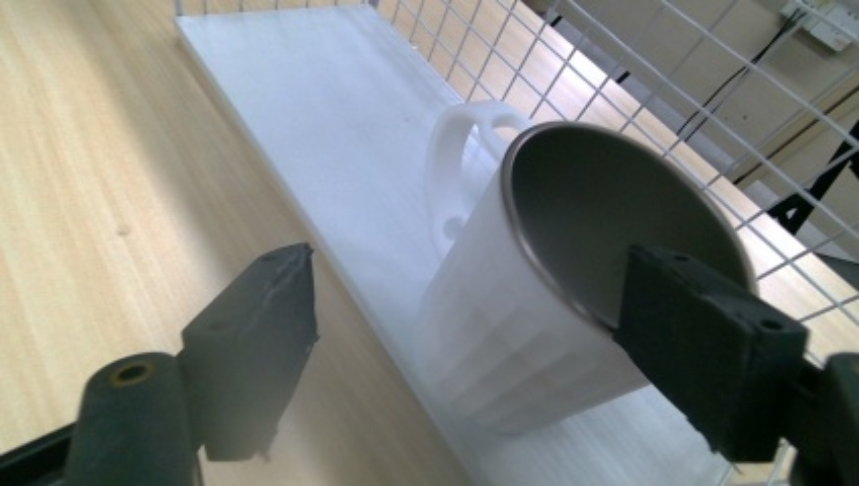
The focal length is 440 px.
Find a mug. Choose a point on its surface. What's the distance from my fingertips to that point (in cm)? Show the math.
Where the fingertips would meet: at (463, 268), depth ≈ 11.2 cm
Mug: at (519, 359), depth ≈ 13.4 cm
Forward = object depth − fingertip depth = 13.4 − 11.2 = 2.2 cm
Right of the fingertips ≈ 1.9 cm
Down from the fingertips ≈ 2.9 cm
Distance = √(forward² + right² + down²) = √(2.2² + 1.9² + 2.9²) = 4.1 cm
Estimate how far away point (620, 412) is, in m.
0.210
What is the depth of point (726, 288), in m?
0.075
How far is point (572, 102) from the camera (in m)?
0.385
